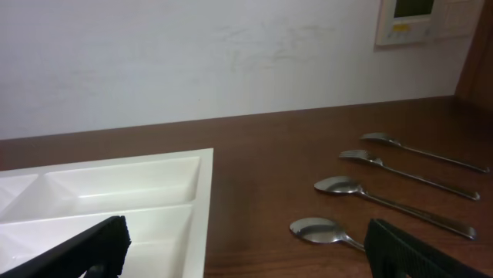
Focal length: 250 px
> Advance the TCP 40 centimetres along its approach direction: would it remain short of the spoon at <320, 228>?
No.
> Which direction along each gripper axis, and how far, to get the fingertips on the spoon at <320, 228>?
93 millimetres right, 159 millimetres down, 163 millimetres forward.
